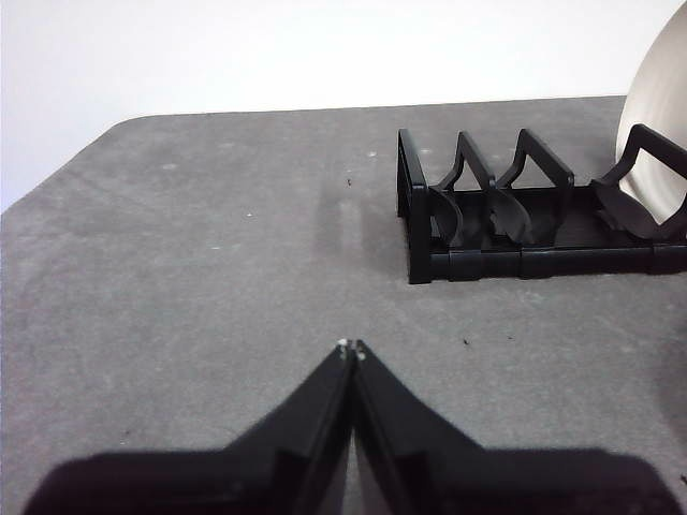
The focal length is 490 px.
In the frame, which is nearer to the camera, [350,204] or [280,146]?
[350,204]

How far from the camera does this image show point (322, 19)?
0.676m

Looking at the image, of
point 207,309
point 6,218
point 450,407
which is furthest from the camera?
point 6,218

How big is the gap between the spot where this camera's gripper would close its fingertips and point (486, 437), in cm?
14.9

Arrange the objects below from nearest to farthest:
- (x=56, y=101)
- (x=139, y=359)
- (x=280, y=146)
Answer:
(x=139, y=359) → (x=280, y=146) → (x=56, y=101)

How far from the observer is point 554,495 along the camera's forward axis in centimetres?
5.2

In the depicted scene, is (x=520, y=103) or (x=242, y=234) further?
(x=520, y=103)

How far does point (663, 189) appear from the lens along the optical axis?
408mm

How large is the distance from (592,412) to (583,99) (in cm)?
61.0

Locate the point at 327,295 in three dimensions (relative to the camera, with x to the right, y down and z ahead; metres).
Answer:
(-0.017, 0.027, 0.350)

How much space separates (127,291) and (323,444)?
1.057ft

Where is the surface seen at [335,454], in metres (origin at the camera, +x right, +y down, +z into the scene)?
(-0.003, 0.040, 0.099)

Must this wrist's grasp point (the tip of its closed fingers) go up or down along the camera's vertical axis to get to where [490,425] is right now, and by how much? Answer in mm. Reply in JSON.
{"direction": "down", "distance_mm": 60}

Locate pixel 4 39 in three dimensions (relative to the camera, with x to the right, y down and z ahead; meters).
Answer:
(-0.478, -0.303, 0.668)

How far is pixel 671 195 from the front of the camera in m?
0.401

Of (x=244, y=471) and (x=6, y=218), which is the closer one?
(x=244, y=471)

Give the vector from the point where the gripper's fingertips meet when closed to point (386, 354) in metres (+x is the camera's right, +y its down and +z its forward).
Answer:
(0.022, 0.032, 0.166)

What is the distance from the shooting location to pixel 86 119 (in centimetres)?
73.0

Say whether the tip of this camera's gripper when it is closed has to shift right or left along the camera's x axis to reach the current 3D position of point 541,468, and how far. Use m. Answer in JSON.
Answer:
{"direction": "right", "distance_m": 0.021}

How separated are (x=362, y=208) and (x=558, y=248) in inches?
7.12

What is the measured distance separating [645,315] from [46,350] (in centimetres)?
38.7

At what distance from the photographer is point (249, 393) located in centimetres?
27.7

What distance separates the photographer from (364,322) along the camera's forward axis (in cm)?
32.5

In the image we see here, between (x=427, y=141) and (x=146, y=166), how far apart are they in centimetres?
33.7

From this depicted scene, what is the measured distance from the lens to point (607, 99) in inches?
28.58

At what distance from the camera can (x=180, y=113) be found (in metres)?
0.737

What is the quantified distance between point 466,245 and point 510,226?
0.052m
